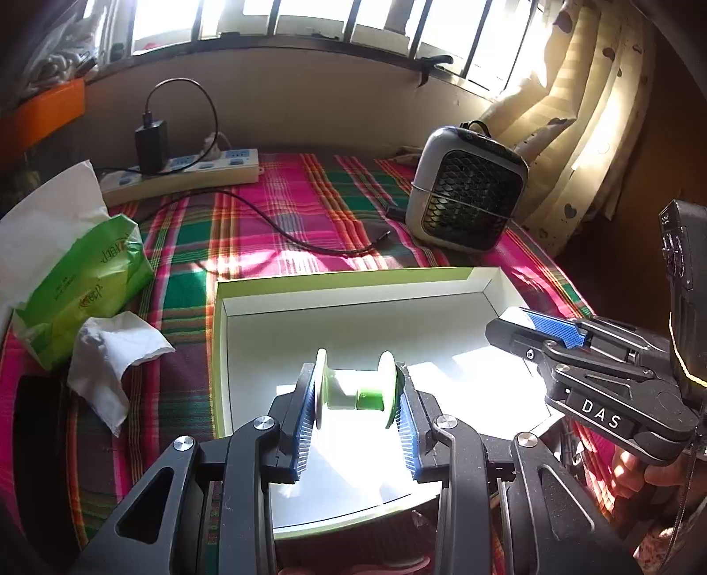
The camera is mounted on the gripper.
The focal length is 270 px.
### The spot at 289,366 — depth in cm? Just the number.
16.8

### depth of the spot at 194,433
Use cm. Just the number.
12.5

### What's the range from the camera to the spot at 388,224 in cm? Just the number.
30.4

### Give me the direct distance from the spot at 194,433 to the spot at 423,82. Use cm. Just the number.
63.7

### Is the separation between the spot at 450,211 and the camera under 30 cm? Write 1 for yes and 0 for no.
1

